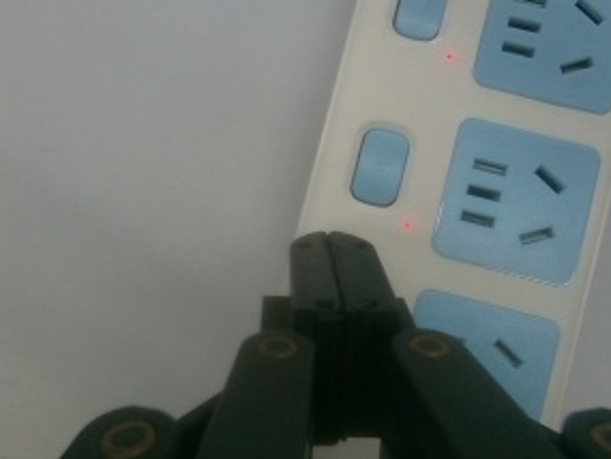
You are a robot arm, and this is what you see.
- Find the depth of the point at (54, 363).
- 137 millimeters
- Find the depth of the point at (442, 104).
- 114 millimeters
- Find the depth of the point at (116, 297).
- 139 millimeters
